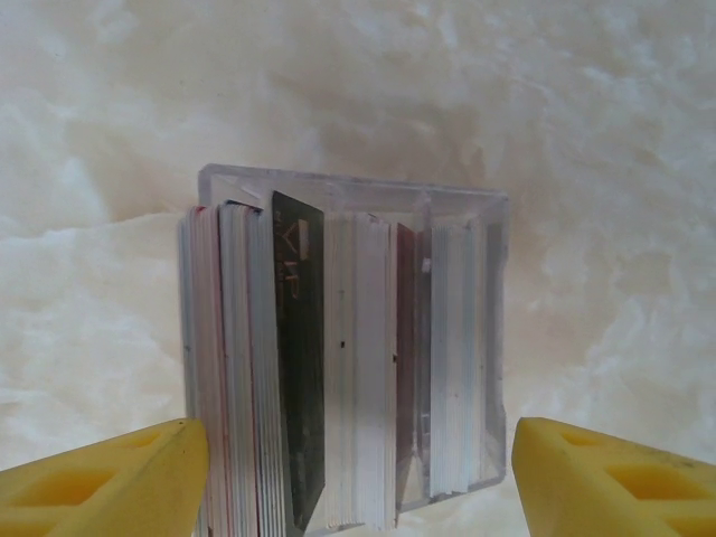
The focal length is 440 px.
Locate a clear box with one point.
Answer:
(448, 207)

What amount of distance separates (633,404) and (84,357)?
0.842 ft

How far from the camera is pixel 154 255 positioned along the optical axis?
0.164 meters

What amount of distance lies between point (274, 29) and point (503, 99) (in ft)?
0.347

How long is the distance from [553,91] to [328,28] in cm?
11.1

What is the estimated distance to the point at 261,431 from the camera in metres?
0.094

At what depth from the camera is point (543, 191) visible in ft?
0.687

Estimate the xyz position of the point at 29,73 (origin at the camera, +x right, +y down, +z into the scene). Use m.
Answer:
(-0.114, -0.069, 0.151)

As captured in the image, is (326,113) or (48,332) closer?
(48,332)

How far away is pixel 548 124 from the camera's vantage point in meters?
0.209

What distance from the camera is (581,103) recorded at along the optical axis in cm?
21.4

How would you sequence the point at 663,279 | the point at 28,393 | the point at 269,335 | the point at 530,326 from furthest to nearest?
the point at 663,279 > the point at 530,326 > the point at 28,393 > the point at 269,335

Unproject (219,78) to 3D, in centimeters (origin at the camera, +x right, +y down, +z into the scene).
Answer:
(-5.3, -7.5, 16.8)

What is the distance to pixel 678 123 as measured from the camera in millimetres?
231

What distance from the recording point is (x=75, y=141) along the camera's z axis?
156 millimetres

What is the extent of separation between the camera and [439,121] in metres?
0.194

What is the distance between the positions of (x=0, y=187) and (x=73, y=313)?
0.049 m

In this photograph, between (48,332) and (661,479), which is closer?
(661,479)
